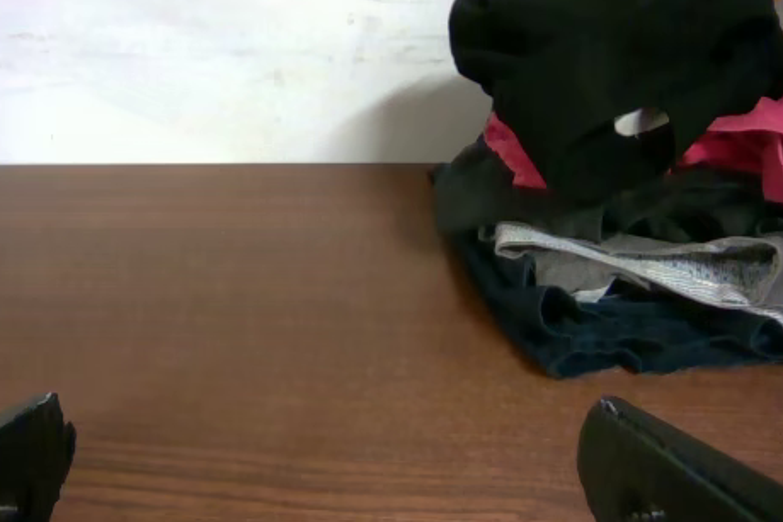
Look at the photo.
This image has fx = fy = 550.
what in-plane offset gets the end effector aligned with the black cloth near (x=613, y=38) in the wrist cam view
Reply in plain English.
=> The horizontal and vertical correction to target the black cloth near (x=613, y=38) is 0.170 m right and 0.035 m up.
Please estimate how far the black cloth near (x=613, y=38) lies ahead of the gripper tips along its pointing axis. Reply in plain English.
=> For the fingertips to be even with the black cloth near (x=613, y=38), the arm must advance 0.271 m.
